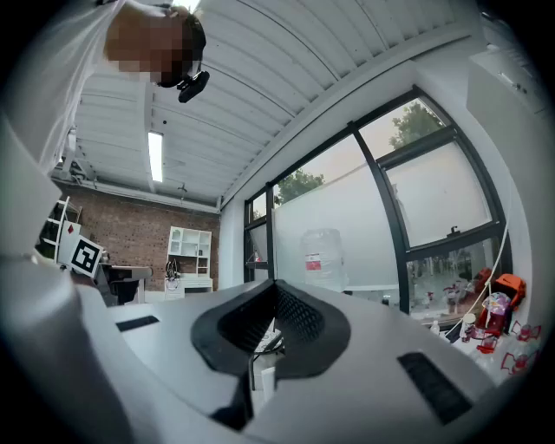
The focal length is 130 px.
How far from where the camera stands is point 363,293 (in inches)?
38.87

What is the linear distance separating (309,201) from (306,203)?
0.156 ft

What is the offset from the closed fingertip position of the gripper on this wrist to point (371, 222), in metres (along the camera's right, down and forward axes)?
(0.876, 0.006, 0.953)

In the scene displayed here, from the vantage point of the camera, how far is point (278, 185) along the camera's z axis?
2.358m

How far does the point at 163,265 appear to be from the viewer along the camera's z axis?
237.9 cm

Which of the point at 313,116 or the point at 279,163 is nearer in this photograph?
the point at 313,116

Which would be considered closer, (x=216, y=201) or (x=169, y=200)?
(x=169, y=200)

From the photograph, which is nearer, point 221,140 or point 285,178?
point 221,140

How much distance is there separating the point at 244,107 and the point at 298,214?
1.591m

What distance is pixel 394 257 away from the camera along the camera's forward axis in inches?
33.65

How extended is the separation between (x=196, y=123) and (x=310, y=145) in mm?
1641

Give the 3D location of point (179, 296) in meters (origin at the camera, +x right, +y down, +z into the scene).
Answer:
(-1.947, 1.580, 1.966)

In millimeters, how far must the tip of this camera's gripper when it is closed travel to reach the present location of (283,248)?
1904

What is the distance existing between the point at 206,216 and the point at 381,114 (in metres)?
4.205

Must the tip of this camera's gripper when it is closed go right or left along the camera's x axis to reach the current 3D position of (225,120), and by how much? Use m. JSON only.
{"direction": "left", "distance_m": 0.712}

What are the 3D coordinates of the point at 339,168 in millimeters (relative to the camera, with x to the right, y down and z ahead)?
(735, -567, 1427)

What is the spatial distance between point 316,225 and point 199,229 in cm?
309.6

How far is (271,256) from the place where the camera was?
6.676 ft

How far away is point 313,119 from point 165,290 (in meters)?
3.712

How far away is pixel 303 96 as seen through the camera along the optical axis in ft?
4.058

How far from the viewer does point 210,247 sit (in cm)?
309.6

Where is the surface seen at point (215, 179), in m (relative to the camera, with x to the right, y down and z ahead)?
(-1.381, -0.819, 2.671)

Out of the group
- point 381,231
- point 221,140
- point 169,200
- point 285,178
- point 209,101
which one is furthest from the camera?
point 169,200

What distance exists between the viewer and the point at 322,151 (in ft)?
5.395

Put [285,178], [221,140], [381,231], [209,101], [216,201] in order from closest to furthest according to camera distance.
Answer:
1. [381,231]
2. [209,101]
3. [221,140]
4. [285,178]
5. [216,201]

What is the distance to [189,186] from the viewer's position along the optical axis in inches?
110.95

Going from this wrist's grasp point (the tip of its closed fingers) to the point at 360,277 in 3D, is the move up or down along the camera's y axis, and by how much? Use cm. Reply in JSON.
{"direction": "down", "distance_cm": 52.4}
